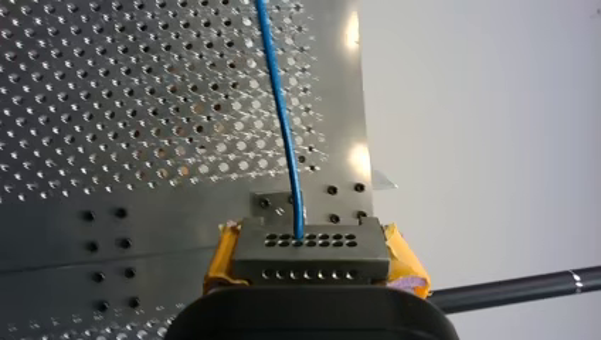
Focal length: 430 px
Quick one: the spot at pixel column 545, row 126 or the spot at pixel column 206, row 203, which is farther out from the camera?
The spot at pixel column 545, row 126 is deeper.
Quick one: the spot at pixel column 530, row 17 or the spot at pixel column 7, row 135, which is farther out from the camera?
The spot at pixel column 530, row 17 is deeper.
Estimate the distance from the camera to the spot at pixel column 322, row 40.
Maybe 17.0 inches.
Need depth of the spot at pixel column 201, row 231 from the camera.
17.0 inches or so.
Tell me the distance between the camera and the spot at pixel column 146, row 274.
Looks like 16.9 inches.
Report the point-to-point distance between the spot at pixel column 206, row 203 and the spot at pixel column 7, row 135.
roughly 7.6 inches
